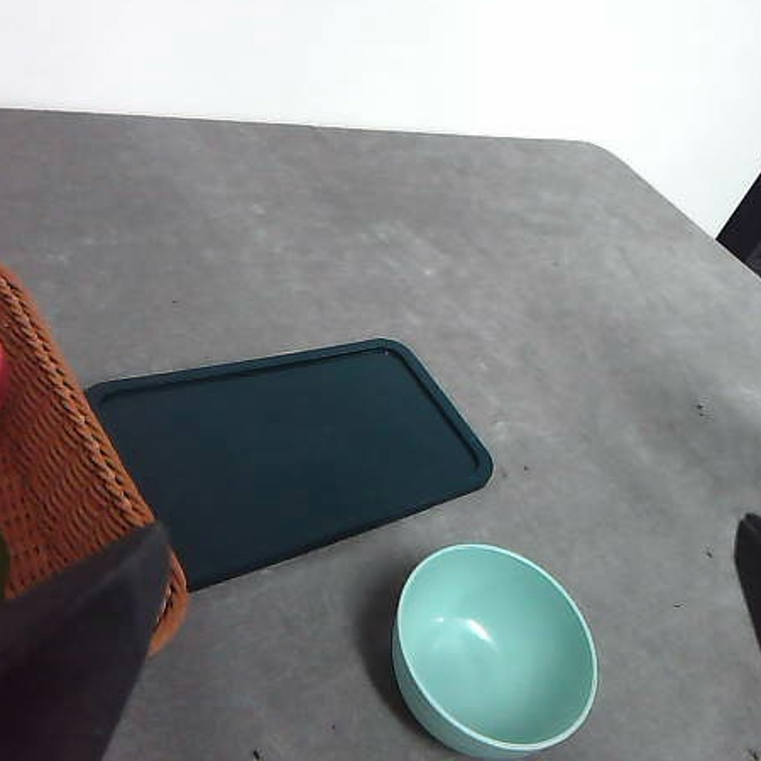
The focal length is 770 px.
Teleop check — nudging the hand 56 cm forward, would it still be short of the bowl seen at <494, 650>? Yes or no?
No.
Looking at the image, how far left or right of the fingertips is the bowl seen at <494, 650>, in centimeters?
Roughly 2.3 cm to the right.
